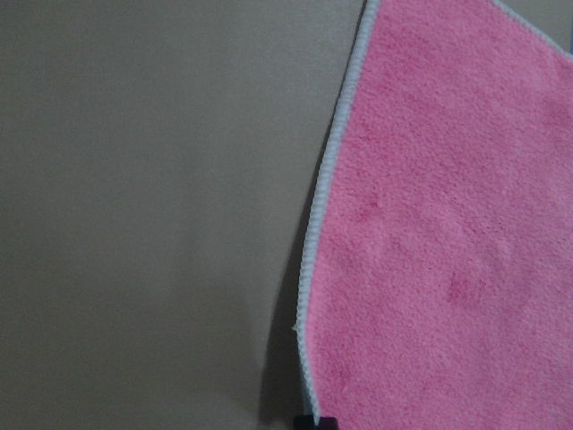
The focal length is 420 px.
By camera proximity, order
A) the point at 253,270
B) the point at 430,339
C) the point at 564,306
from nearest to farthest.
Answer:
the point at 253,270
the point at 430,339
the point at 564,306

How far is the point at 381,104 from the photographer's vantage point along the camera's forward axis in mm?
193

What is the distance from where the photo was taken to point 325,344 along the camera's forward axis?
0.17 metres

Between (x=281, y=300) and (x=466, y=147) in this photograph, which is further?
(x=466, y=147)

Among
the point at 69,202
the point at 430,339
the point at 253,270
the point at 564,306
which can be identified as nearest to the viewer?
the point at 69,202

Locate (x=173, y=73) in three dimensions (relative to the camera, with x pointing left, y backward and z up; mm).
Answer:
(44, -162, 56)

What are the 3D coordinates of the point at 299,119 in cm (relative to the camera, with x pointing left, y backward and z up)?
(-0.6, -18.0, 4.2)

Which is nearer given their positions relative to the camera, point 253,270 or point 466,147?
point 253,270

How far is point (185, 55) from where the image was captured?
0.16 m

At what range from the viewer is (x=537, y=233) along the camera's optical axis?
8.81 inches

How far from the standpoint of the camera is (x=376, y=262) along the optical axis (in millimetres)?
187

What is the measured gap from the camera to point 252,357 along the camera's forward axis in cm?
16.8

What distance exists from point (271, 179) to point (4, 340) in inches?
4.37

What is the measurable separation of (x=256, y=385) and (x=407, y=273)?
0.08 metres

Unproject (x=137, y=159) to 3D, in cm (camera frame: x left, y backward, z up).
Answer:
(5.6, -15.6, 2.2)

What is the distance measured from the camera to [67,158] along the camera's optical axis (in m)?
0.15

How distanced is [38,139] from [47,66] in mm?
26

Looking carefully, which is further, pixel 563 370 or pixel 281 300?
pixel 563 370

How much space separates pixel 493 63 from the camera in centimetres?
21.9

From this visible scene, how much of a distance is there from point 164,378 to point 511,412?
17.8 centimetres

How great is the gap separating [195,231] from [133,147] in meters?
0.04

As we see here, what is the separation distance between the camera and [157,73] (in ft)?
0.52
